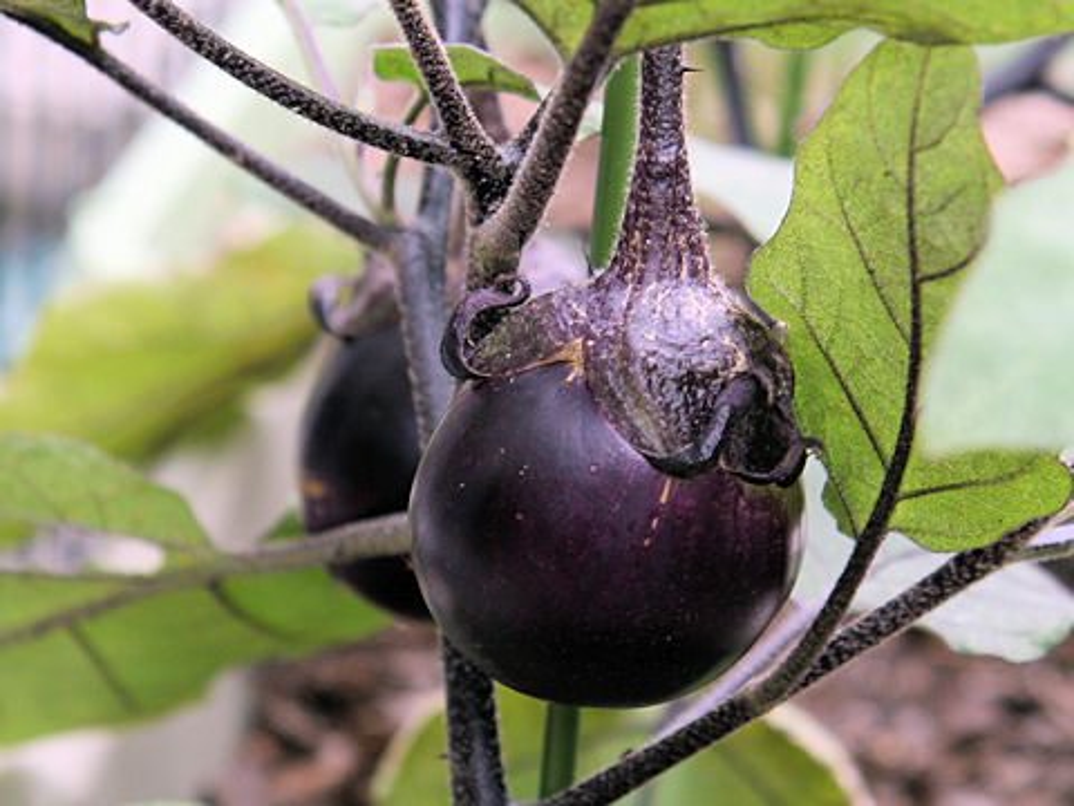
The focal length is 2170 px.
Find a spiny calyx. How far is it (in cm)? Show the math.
Position in the image: (654, 323)
Opposite edges: (645, 54), (748, 480)
Apparent size = sqrt((748 - 645)**2 + (480 - 54)**2) = 438 px
Actual size ~ 9.1 cm
Distance = focal length * actual size / apparent size = 2170 * 9.1 / 438 = 45.1 cm
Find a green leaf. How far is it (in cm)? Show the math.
Position in the image: (464, 68)
Opposite edges: (374, 59), (531, 81)
Apparent size = sqrt((531 - 374)**2 + (81 - 59)**2) = 159 px
Actual size ~ 3.6 cm
Distance = focal length * actual size / apparent size = 2170 * 3.6 / 159 = 49.1 cm
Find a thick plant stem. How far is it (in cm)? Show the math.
Position in the image: (222, 142)
Opposite edges: (21, 21), (388, 245)
Apparent size = sqrt((388 - 21)**2 + (245 - 21)**2) = 430 px
Actual size ~ 10.3 cm
Distance = focal length * actual size / apparent size = 2170 * 10.3 / 430 = 52.0 cm
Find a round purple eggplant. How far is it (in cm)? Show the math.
Position in the image: (589, 547)
Opposite edges: (419, 471), (764, 628)
Apparent size = sqrt((764 - 419)**2 + (628 - 471)**2) = 379 px
Actual size ~ 7.7 cm
Distance = focal length * actual size / apparent size = 2170 * 7.7 / 379 = 44.1 cm
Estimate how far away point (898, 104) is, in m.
0.408
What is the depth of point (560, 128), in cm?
41.7
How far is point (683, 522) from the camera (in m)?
0.438
